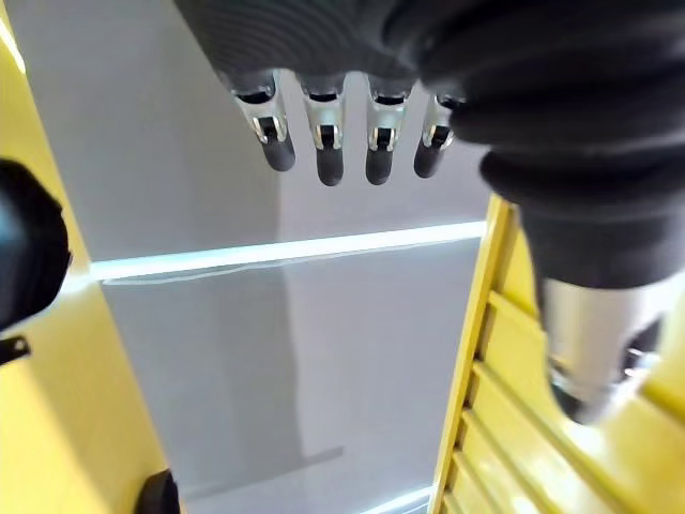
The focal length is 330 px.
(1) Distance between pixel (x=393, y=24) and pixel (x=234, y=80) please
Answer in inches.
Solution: It comes to 2.2 inches.
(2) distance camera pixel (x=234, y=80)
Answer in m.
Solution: Estimated at 0.107 meters.
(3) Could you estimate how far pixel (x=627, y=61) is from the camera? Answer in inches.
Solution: 2.0 inches.
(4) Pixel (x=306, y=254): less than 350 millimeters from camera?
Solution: no
